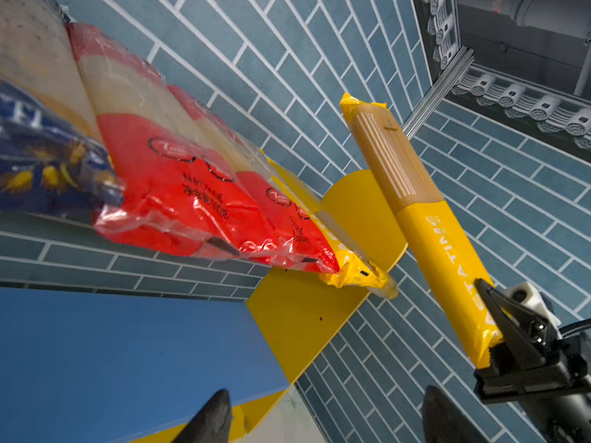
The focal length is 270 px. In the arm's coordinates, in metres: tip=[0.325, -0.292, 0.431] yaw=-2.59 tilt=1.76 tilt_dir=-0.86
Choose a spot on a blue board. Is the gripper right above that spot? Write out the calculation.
Blue board: at (74, 373)
Where the gripper would land: below the picture
Error right in the picture ≈ -0.132 m
Error up in the picture ≈ 0.186 m
Picture right, in the arm's axes = (cos(yaw), sin(yaw)) = (cos(-2.59), sin(-2.59)) = (-0.852, -0.524)
Picture up, in the arm's axes = (-sin(yaw), cos(yaw)) = (0.524, -0.852)
Move = error right * picture right + error up * picture up = -0.132 * (-0.852, -0.524) + 0.186 * (0.524, -0.852) = (0.210, -0.089) m
New position = tip + move = (0.325, -0.292) + (0.210, -0.089) = (0.535, -0.381) m
Length of the move = sqrt(0.210^2 + (-0.089)^2) = 0.228 m
Lined up (within 0.02 m)? 0.228 >= 0.02, so no
